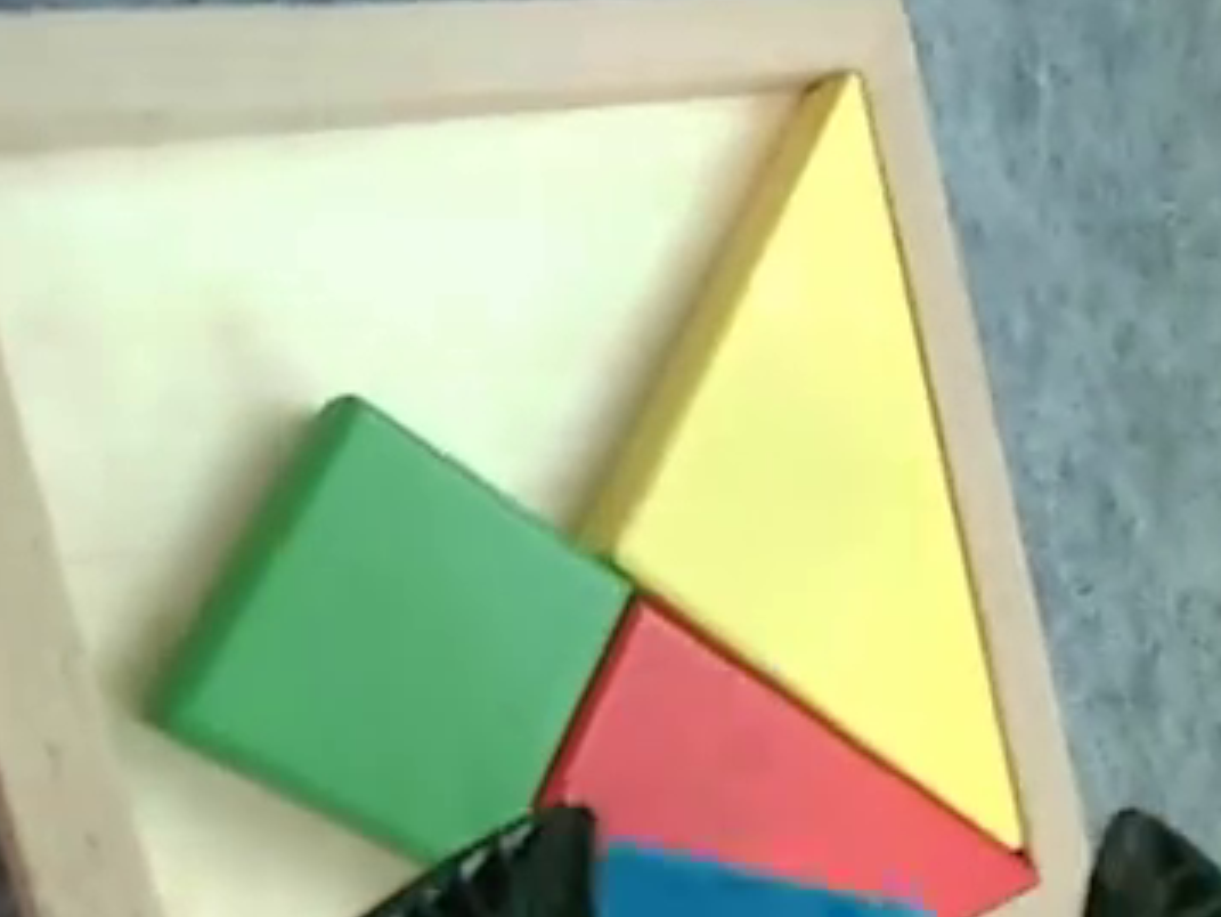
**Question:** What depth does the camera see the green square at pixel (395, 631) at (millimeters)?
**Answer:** 143 millimeters.

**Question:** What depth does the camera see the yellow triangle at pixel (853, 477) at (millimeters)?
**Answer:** 178 millimeters.

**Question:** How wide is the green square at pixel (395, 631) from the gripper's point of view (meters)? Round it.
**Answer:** 0.04 meters.

